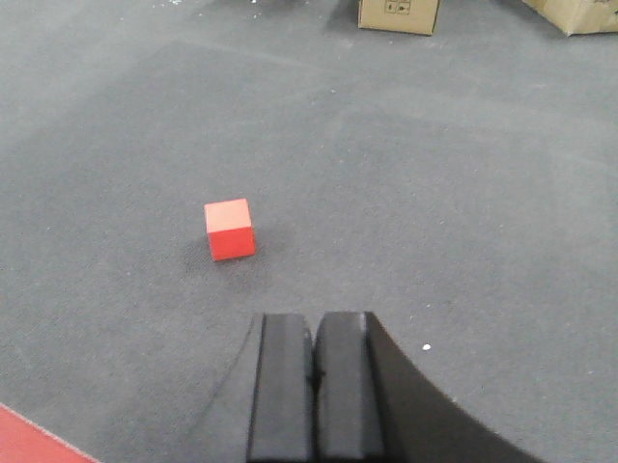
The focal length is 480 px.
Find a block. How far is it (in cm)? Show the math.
Pixel: (230, 230)
Edges: (225, 200), (234, 257)
Size in pixels = √((234 - 225)² + (257 - 200)²) = 58 px
Actual size ≈ 4.9 cm
Distance from the camera = focal length · actual size / size in pixels = 480 · 4.9 / 58 = 40.6 cm
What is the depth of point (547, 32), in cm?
72.2
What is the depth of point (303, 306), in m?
0.37
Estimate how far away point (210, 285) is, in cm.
38.1
